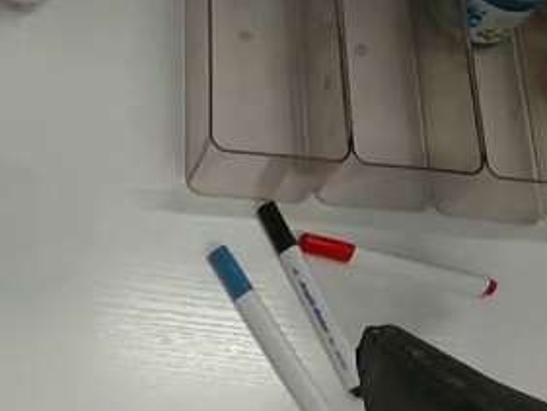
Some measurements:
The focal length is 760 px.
Could you estimate how much farther point (x=382, y=275) is from the camera than point (x=466, y=410)? Reply in plain English. The depth offset of point (x=382, y=275) relative to point (x=466, y=410) is 361 millimeters.
Could you estimate how much farther point (x=366, y=32) is from the camera than point (x=228, y=330)? Reply in plain English. The depth offset of point (x=366, y=32) relative to point (x=228, y=330) is 110 millimeters.
distance from camera to point (x=41, y=90)? Reply in plain English. Point (x=41, y=90) appears at a camera distance of 439 millimeters.
Is point (x=43, y=258) nearer than 240 millimeters to the camera or not? No
Checking: how far is point (x=466, y=410) from point (x=335, y=187)? Reply in plain English. The distance of point (x=466, y=410) from point (x=335, y=187) is about 348 millimeters.
How far away does point (x=335, y=187) sit from the point where this was shot? Reply in plain English. In this image, the depth of point (x=335, y=187) is roughly 448 millimeters.
How far is point (x=366, y=32) from point (x=41, y=90)? Reply in plain English. The real-world distance between point (x=366, y=32) and point (x=41, y=90) is approximately 221 millimeters.
